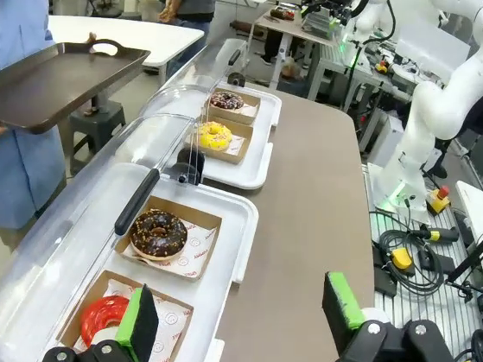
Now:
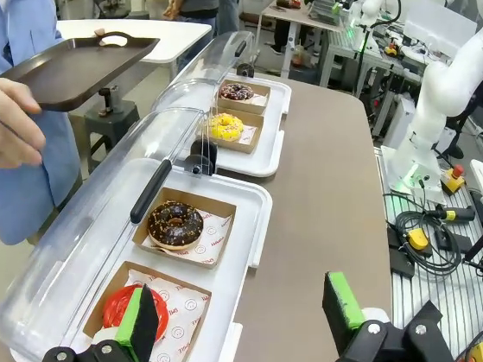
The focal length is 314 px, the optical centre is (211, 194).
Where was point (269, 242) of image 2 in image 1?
[253, 256]
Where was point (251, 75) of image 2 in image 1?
[242, 85]
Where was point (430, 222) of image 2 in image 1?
[414, 242]
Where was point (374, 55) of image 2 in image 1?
[365, 72]
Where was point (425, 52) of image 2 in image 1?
[416, 71]
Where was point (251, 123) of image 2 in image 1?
[240, 134]
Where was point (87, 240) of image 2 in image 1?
[66, 246]
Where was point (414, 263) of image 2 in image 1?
[396, 283]
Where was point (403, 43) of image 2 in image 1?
[394, 61]
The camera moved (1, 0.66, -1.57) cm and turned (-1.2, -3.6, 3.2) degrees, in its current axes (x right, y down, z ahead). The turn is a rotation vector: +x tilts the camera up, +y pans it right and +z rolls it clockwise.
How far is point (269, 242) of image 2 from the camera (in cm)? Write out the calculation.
Same point in image 1: (253, 256)
Lens distortion: small
Corrected for the turn = (253, 256) rotated by (1.2, 3.6, -3.2) degrees = (276, 247)
Parallax in x = 276 - 269 = 7 px, too small to triangulate
Estimated depth: about 54.0 cm
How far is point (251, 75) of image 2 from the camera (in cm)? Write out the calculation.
Same point in image 1: (242, 85)
Lens distortion: too large to triangulate
Estimated depth: about 92.3 cm
